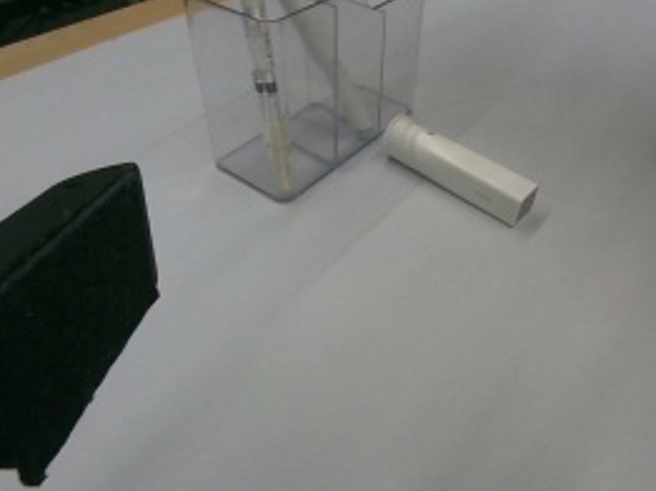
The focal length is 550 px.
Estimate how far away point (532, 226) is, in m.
0.29
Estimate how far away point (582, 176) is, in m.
0.32
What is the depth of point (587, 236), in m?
0.28
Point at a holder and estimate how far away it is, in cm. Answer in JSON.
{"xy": [304, 63], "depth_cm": 25.3}
